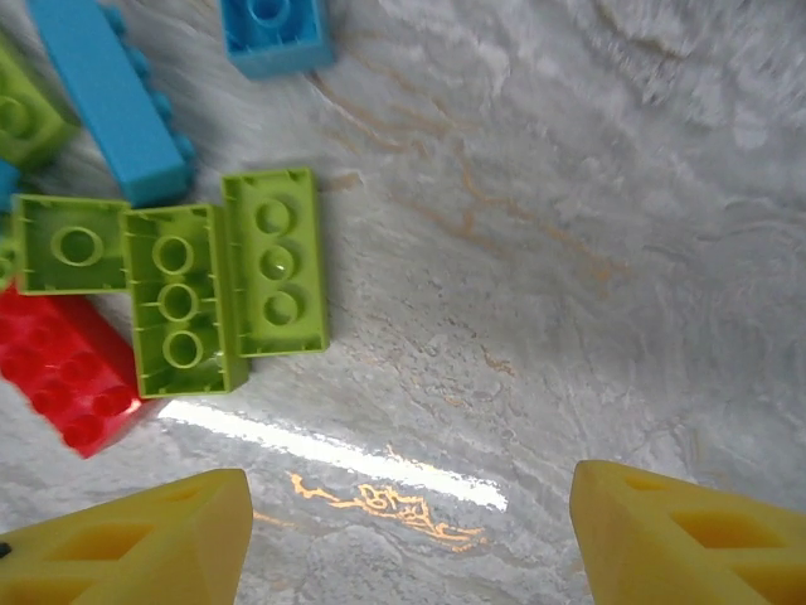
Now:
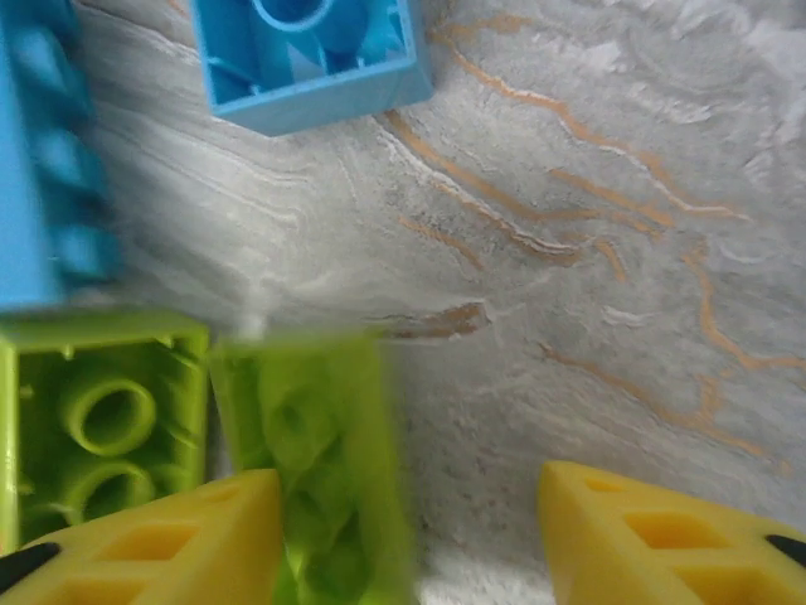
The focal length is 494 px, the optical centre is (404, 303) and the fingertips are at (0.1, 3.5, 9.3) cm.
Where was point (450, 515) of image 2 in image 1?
[340, 292]
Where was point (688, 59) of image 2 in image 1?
[452, 57]
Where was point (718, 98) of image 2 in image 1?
[466, 75]
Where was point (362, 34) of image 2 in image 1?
[299, 30]
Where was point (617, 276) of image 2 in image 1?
[424, 159]
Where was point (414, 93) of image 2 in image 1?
[324, 62]
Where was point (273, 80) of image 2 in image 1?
[256, 45]
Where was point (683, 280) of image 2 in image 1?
[454, 160]
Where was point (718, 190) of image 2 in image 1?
[468, 118]
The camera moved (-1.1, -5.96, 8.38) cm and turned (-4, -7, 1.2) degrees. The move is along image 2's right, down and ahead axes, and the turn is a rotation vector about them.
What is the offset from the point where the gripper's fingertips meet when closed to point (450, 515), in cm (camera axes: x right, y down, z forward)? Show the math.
Match in image 1: (340, 292)
Lens distortion: small
Corrected for the turn = (340, 292) rotated by (4, 7, -1.2) degrees = (400, 258)
Disparity in y = 258 − 515 = -257 px
Pixels from centre = 258 − 303 = -45 px
Depth = (focal length × move down − pixels from centre × move ahead) / disparity = (494 × (-5.96) − (-45) × 8.38) / (-257) = (-2944.24 − (-377.1)) / (-257) = -2567.14 / (-257) = 10.0 cm
Right of the camera = (x − centre x) × depth / focal length = (450 − 404) × 10.0 / 494 = 0.9 cm
Down from the camera = (y − centre y) × depth / focal length = (515 − 303) × 10.0 / 494 = 4.3 cm
From the fingertips = (right, down, depth) − fingertips = (0.9, 4.3, 10.0) − (0.1, 3.5, 9.3) = (0.8, 0.8, 0.7) cm
Between the fingers? yes
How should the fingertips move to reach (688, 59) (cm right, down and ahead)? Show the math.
Match in image 1: (452, 57)
Lens distortion: small
Corrected for the turn = (452, 57) rotated by (4, 7, -1.2) degrees = (511, 5)
Disparity in x = 511 − 688 = -177 px
Pixels from centre = 511 − 404 = 107 px
Depth = (focal length × move right − pixels from centre × move ahead) / disparity = (494 × (-1.1) − 107 × 8.38) / (-177) = (-543.4 − 896.66) / (-177) = -1440.06 / (-177) = 8.1 cm
Right of the camera = (x − centre x) × depth / focal length = (688 − 404) × 8.1 / 494 = 4.7 cm
Down from the camera = (y − centre y) × depth / focal length = (59 − 303) × 8.1 / 494 = -4.0 cm
From the fingertips = (right, down, depth) − fingertips = (4.7, -4.0, 8.1) − (0.1, 3.5, 9.3) = (4.6, -7.5, -1.2) cm
Between the fingers? no
